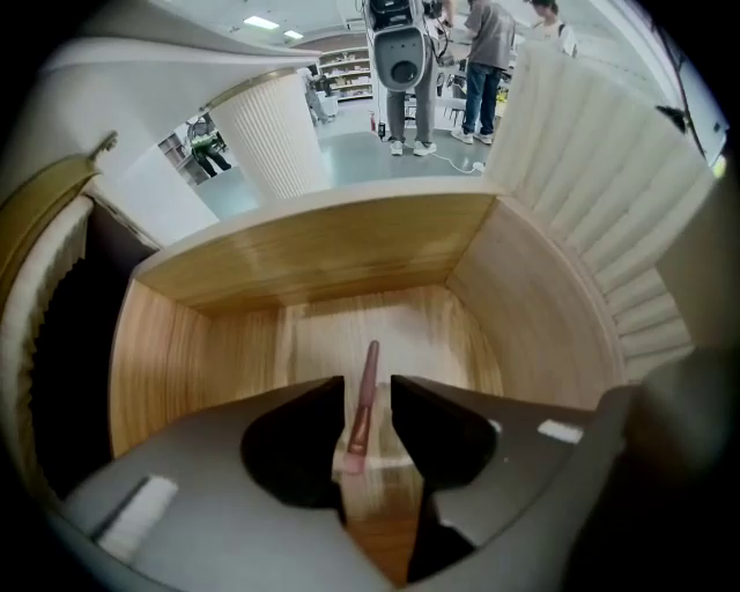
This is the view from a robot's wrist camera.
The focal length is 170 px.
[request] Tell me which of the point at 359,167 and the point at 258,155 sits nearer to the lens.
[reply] the point at 258,155
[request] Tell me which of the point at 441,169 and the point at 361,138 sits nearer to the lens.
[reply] the point at 441,169
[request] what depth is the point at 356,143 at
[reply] 1.48m
